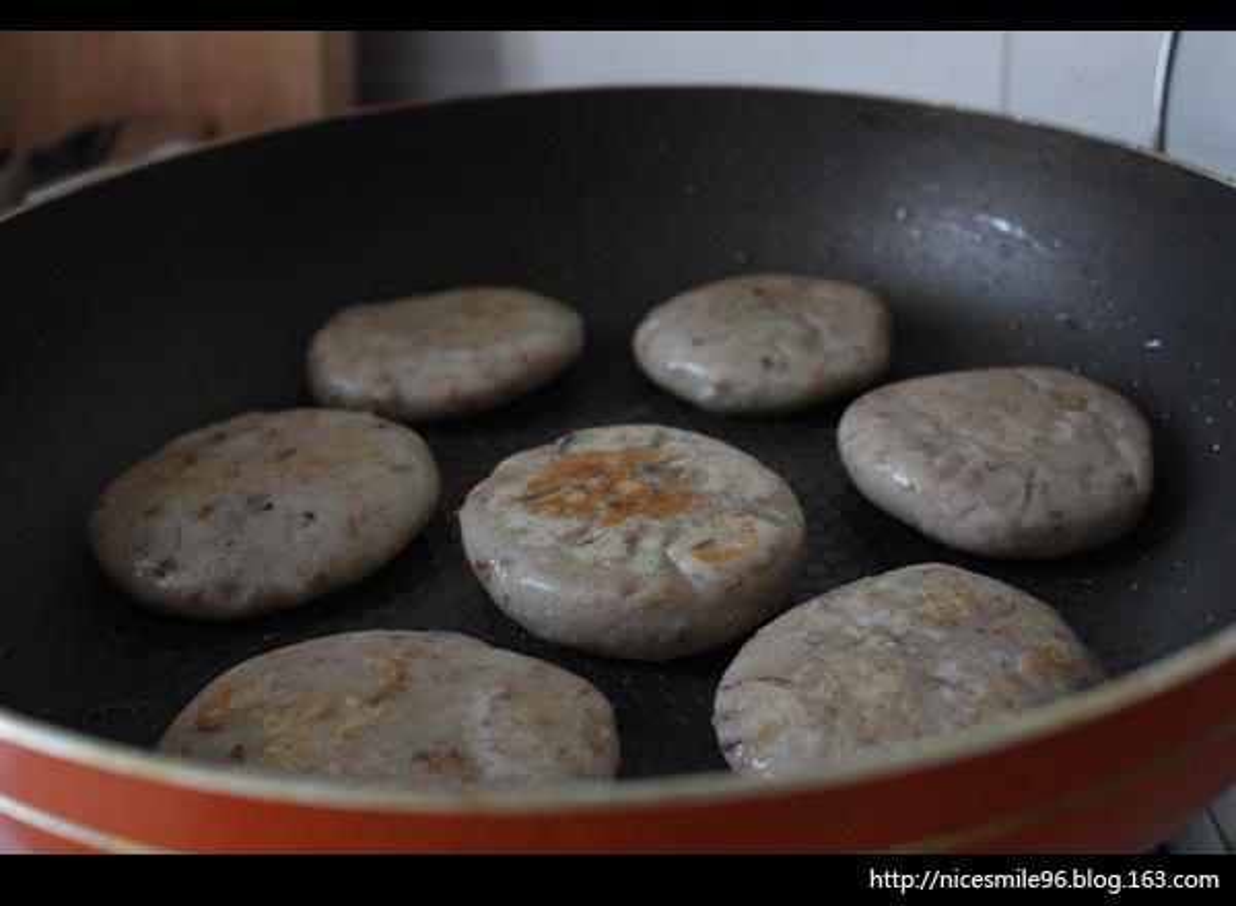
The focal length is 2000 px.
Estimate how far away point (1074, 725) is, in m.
0.267
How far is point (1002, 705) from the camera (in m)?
0.324
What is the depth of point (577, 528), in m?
0.359
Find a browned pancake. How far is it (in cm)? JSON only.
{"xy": [402, 713], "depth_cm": 32.4}
